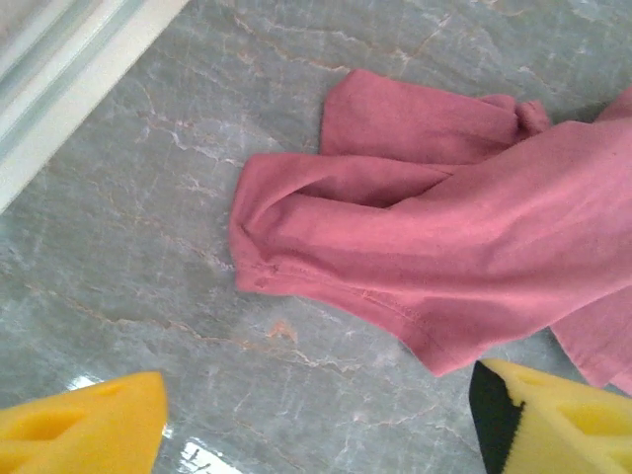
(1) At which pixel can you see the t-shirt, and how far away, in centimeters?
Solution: (443, 248), 23.0 cm
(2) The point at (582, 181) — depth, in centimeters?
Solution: 22.0
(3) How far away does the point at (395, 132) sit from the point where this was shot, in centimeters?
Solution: 24.9
